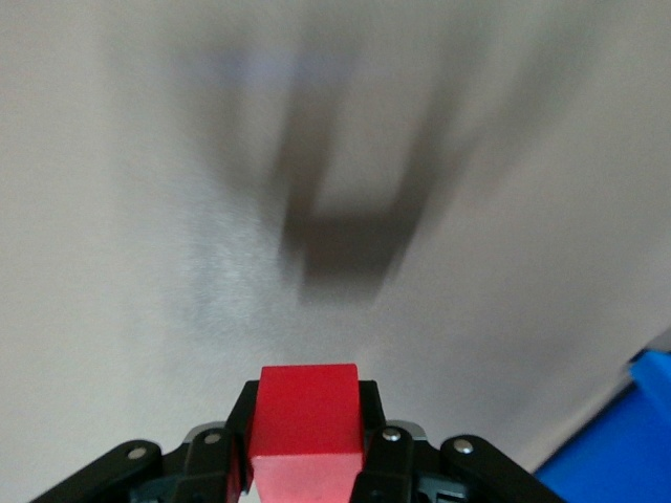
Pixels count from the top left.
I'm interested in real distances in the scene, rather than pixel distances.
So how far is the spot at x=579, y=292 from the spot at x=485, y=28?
137 millimetres
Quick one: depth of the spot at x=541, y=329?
216 millimetres
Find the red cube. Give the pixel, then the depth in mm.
x=307, y=409, 132 millimetres
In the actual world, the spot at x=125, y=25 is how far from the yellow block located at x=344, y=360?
No yellow block in view, so I can't say.
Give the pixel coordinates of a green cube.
This photo doesn't show any green cube.
